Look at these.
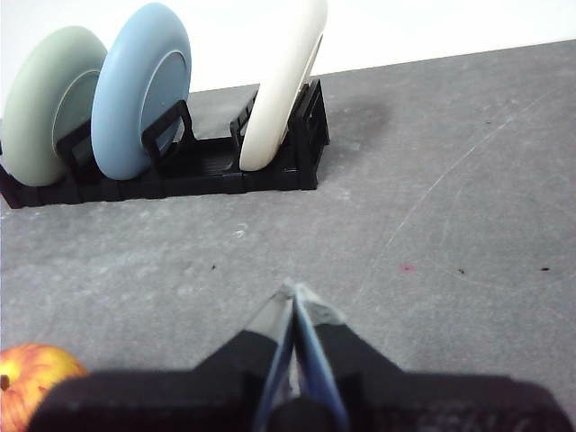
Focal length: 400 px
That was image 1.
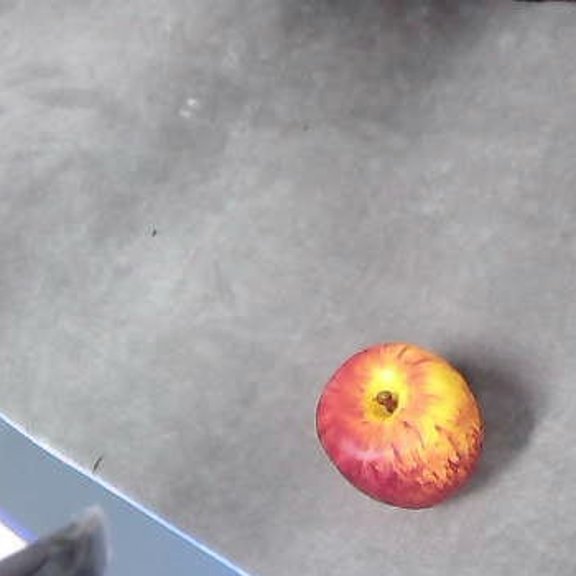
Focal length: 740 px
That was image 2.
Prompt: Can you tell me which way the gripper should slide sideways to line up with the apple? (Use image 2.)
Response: right

